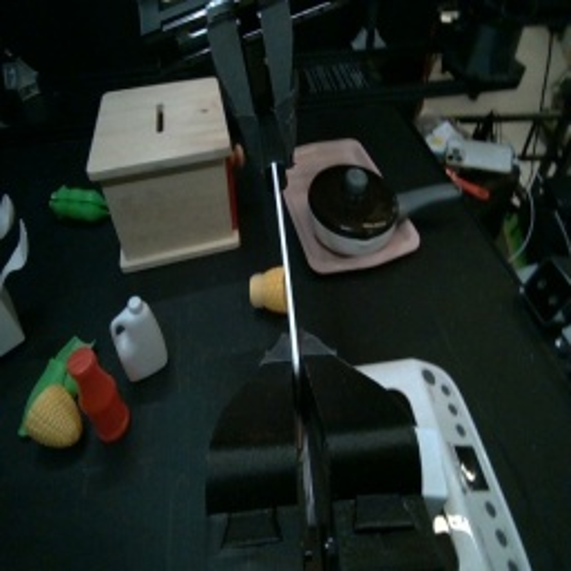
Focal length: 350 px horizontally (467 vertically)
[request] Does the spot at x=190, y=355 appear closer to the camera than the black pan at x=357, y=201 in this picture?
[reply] Yes.
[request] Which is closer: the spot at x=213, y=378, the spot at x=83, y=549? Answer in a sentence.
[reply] Of the spot at x=213, y=378 and the spot at x=83, y=549, the one in front from the camera's view is the spot at x=83, y=549.
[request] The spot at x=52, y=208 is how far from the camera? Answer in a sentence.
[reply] The spot at x=52, y=208 appears at a camera distance of 17.5 in.
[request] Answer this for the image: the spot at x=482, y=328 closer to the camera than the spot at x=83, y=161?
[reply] Yes.
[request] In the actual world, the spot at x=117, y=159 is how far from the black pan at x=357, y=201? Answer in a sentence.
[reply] Between the spot at x=117, y=159 and the black pan at x=357, y=201, the distance is 10.1 in.
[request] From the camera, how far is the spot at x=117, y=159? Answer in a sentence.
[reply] Measured from the camera, the spot at x=117, y=159 is 13.6 in away.
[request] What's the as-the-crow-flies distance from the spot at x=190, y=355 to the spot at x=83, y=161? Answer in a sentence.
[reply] The segment joining the spot at x=190, y=355 and the spot at x=83, y=161 has a length of 13.7 in.
